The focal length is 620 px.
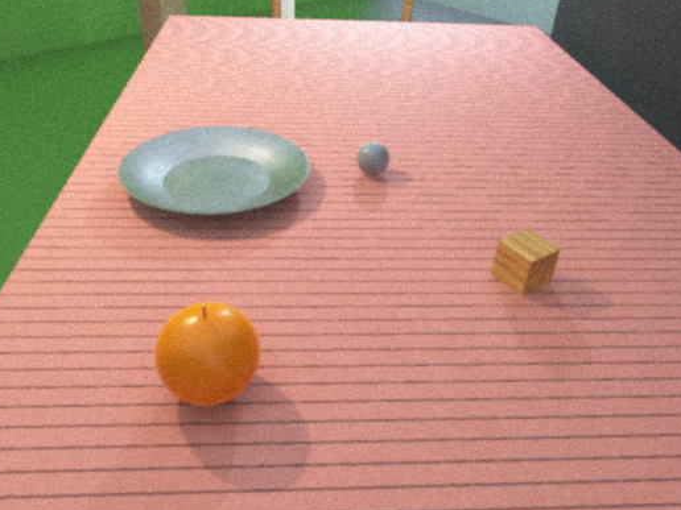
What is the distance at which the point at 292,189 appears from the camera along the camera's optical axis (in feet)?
2.159

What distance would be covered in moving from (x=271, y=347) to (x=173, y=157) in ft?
1.105

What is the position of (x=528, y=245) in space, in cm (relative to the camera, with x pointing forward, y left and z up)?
(56.4, -17.1, 0.9)

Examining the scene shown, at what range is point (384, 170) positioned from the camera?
0.731 m

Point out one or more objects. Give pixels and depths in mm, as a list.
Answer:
- plate [213, 169]: 725 mm
- ball [372, 158]: 712 mm
- cube [524, 261]: 549 mm

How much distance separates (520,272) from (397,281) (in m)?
0.110

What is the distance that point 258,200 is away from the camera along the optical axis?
660 millimetres

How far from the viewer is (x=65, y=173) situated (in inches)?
79.83

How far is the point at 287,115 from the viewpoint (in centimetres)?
87.3

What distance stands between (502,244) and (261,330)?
0.230m

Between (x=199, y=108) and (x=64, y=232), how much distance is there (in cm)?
33.2

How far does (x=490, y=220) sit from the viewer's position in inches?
26.35

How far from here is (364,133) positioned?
83.5 centimetres

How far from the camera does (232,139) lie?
2.522 ft

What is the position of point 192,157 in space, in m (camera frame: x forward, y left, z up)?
(0.745, 0.180, 0.119)
